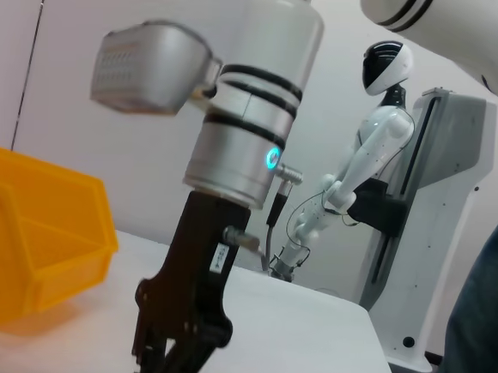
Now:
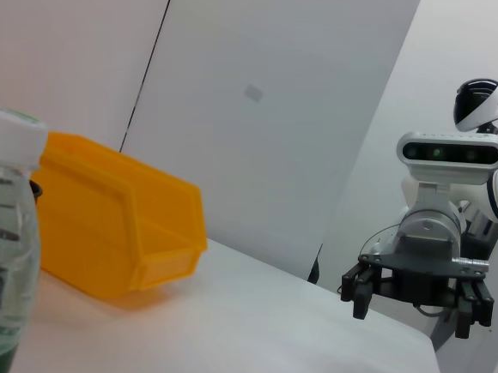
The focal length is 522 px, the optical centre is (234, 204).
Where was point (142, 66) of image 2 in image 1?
[25, 47]
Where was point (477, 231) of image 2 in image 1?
[395, 191]
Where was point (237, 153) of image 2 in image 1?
[147, 137]
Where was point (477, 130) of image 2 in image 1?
[386, 93]
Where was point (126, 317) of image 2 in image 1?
[25, 346]
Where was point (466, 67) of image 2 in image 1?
[370, 31]
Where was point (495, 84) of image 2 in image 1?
[400, 45]
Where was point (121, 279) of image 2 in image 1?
[12, 301]
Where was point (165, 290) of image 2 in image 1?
[74, 302]
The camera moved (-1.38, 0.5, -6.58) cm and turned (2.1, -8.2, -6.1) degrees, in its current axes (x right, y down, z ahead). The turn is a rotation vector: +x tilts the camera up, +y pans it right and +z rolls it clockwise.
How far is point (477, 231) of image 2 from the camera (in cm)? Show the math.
Same point in image 1: (395, 191)
Lens distortion: small
With the camera's turn undone = (395, 191) rotated by (-2.1, 8.2, 6.1) degrees = (481, 232)
Shift in x = 481 − 477 = 4 px, too small to triangulate
Depth ≈ 197.0 cm
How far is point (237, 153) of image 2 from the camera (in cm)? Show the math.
Same point in image 1: (147, 137)
Lens distortion: small
With the camera's turn undone = (147, 137) rotated by (-2.1, 8.2, 6.1) degrees = (229, 152)
Shift in x = 229 − 237 = -8 px, too small to triangulate
Depth ≈ 92.4 cm
